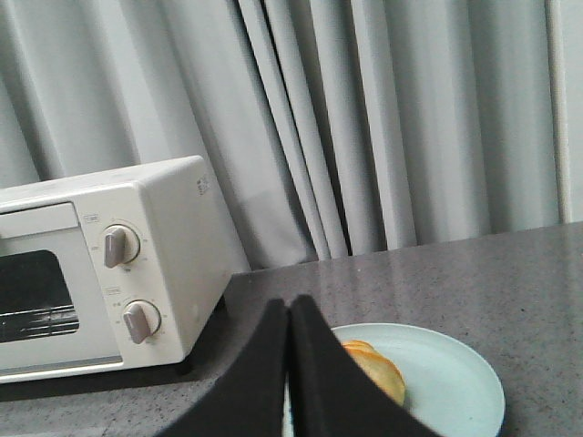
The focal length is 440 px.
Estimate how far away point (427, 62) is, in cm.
67.0
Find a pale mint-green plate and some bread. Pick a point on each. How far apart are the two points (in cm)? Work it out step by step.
Pale mint-green plate: pixel (454, 393), depth ≈ 35.5 cm
Bread: pixel (379, 368), depth ≈ 34.4 cm
Gap in the image plane ≈ 6.5 cm
Depth gap = 35.5 − 34.4 = 1.1 cm
Total distance = √(gap in the image plane² + depth gap²) = √(6.5² + 1.1²) = 6.6 cm
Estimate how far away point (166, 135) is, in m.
0.681
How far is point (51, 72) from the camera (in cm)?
68.6
